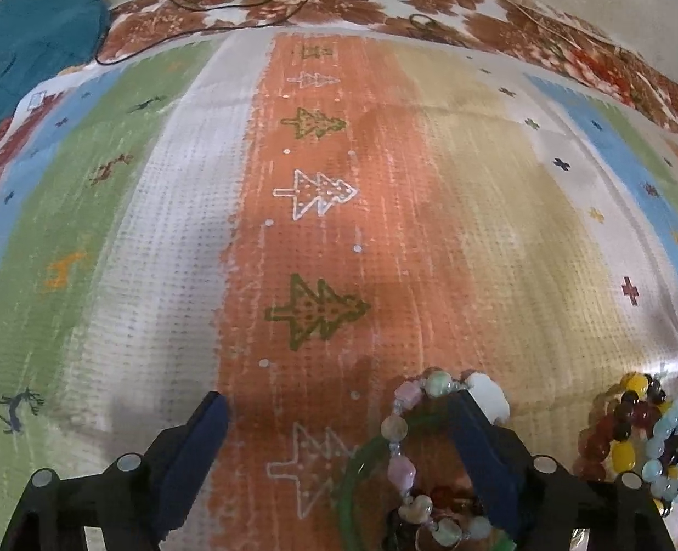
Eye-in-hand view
**Question:** Tell me the distance from the camera to the point at x=457, y=94.
**Answer:** Around 26.1 cm.

**Question:** Is the point at x=275, y=58 nearer to the camera than the point at x=306, y=326, or the other way round?
**Answer:** The point at x=306, y=326 is closer.

**Question:** How far back from the lens is the point at x=174, y=412?
**Answer:** About 11.2 cm from the camera.

**Question:** The point at x=559, y=241 — depth?
**Answer:** Looks like 17.1 cm.

**Question:** In this image, which is closer: the point at x=304, y=206 or the point at x=244, y=339?
**Answer:** Going with the point at x=244, y=339.

**Question:** Length of the straight line joining the point at x=304, y=206 and the point at x=559, y=241?
**Answer:** About 15.0 cm apart.

